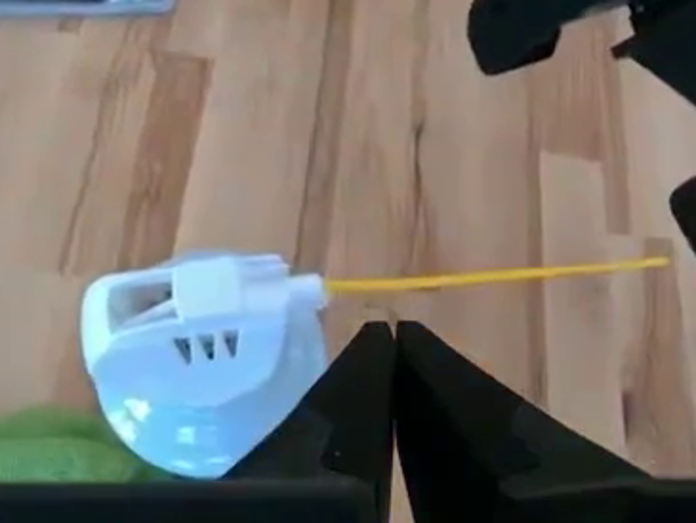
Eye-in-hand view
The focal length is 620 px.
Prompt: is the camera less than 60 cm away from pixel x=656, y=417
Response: yes

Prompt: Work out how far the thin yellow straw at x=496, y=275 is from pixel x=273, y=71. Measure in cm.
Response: ~19.4 cm

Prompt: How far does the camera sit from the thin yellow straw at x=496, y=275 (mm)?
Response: ~372 mm

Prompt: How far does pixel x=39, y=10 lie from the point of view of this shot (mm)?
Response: ~391 mm

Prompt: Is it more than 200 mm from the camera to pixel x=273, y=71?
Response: yes

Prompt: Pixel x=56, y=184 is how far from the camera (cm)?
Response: ~35.4 cm

